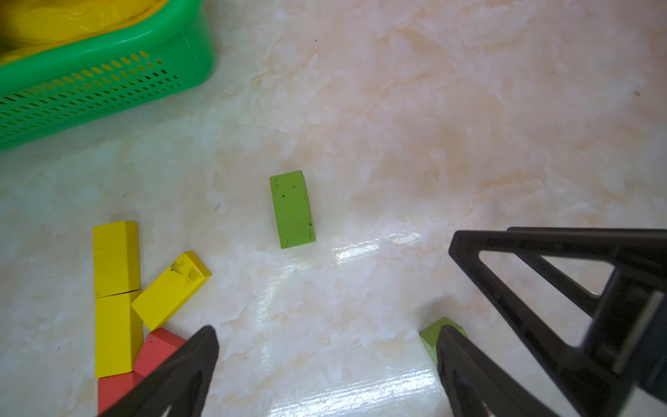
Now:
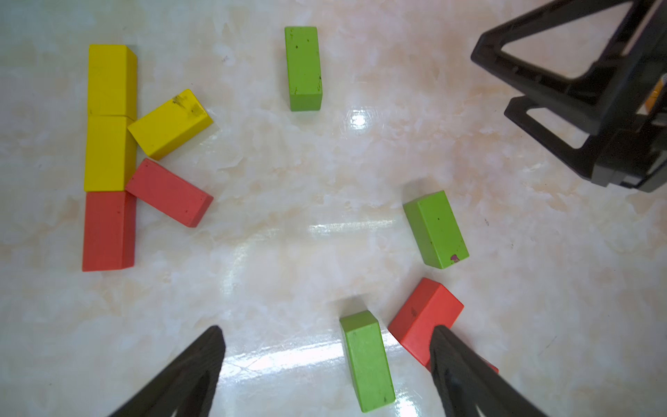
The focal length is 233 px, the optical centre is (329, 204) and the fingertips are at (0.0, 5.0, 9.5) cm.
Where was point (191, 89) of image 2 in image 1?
[187, 250]
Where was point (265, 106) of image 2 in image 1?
[261, 248]
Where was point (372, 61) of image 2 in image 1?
[365, 176]
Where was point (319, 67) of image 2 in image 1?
[308, 212]
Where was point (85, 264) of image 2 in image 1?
out of view
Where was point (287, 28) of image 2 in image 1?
[272, 178]
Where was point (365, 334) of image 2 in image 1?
out of view
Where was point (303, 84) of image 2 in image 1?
[293, 235]
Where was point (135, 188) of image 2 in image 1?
[141, 367]
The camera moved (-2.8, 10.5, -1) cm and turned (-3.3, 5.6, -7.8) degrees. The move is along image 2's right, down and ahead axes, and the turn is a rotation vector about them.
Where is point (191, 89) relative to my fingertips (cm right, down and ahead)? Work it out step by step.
In image 1: (187, 250)
Lens distortion: small, but non-square pixels can throw off triangulation
Estimated depth ≈ 22.1 cm
Right of the camera ≈ -13.1 cm
Down from the camera ≈ -10.2 cm
From the fingertips = (right, down, depth) − fingertips = (-13.1, -10.2, 22.1) − (0.0, 5.0, 9.5) = (-13.1, -15.2, 12.6) cm
Between the fingers? no
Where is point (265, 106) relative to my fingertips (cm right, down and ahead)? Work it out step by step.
In image 1: (261, 248)
Lens distortion: small, but non-square pixels can throw off triangulation
Estimated depth ≈ 22.7 cm
Right of the camera ≈ -6.2 cm
Down from the camera ≈ -8.9 cm
From the fingertips = (right, down, depth) − fingertips = (-6.2, -8.9, 22.7) − (0.0, 5.0, 9.5) = (-6.2, -13.9, 13.2) cm
Between the fingers? no
